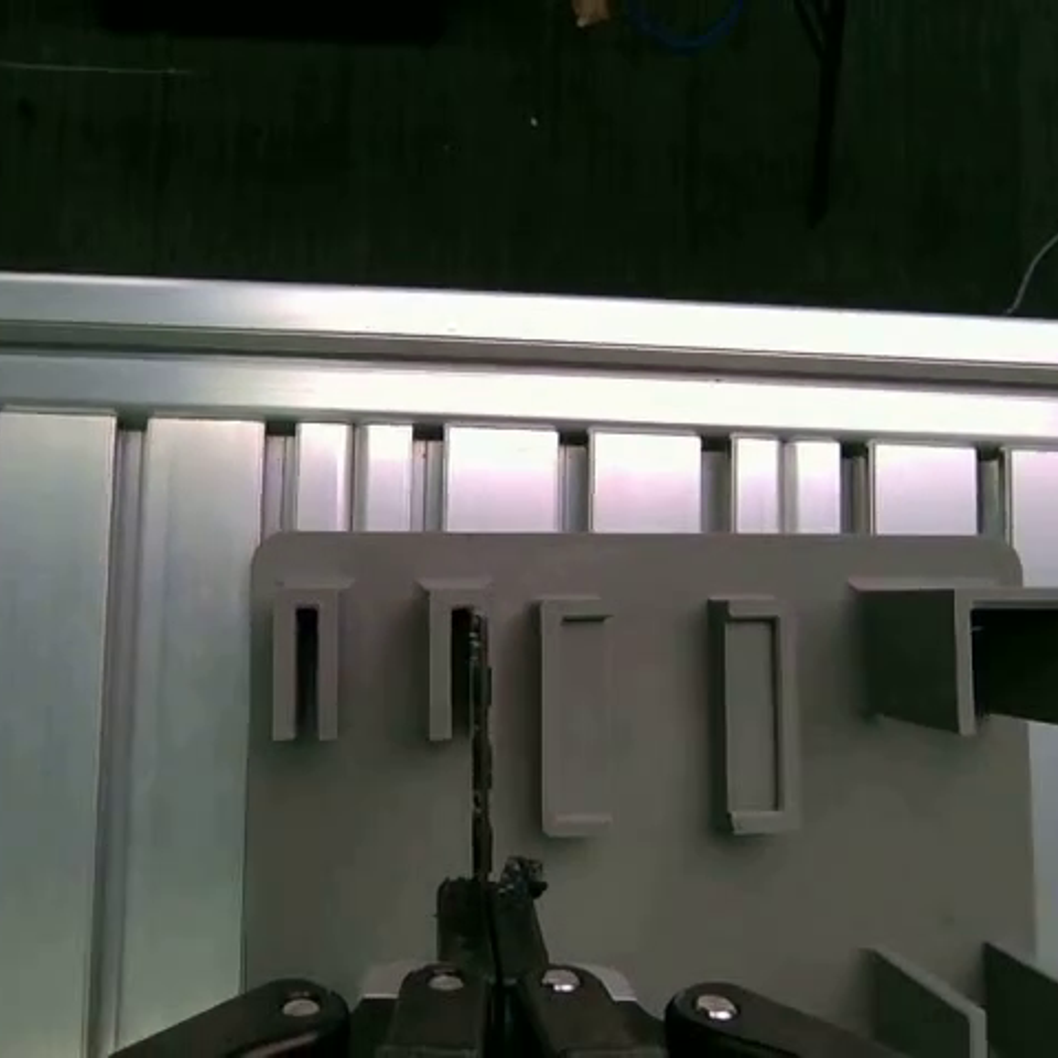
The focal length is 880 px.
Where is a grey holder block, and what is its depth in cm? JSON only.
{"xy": [750, 629], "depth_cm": 22.0}
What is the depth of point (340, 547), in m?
0.225
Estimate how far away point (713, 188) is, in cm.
105.1
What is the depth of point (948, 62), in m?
1.098
